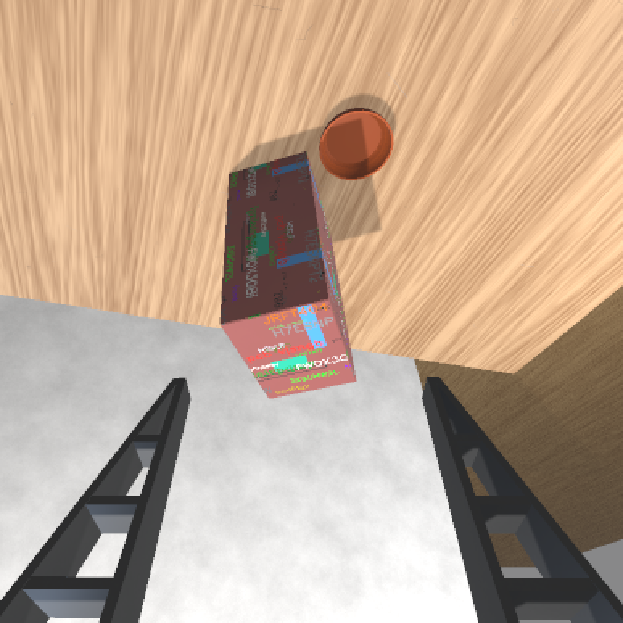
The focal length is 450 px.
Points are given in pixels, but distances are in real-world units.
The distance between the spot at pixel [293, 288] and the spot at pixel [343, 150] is 16.0 cm.
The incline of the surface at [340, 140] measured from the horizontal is 0°.
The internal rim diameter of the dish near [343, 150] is 5.7 cm.
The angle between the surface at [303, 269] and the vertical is 0°.
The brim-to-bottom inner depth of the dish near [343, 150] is 1.4 cm.
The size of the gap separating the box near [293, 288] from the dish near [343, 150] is 1.0 cm.
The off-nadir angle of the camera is 49°.
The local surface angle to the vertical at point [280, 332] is 90°.
